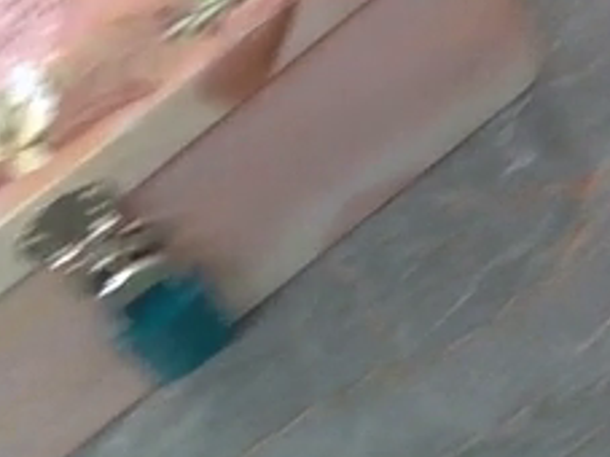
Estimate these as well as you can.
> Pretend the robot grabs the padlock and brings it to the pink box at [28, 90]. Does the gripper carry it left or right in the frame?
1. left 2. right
1
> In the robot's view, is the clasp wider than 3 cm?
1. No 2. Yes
1
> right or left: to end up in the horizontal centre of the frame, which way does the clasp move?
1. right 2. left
1
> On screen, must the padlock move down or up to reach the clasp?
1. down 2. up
2
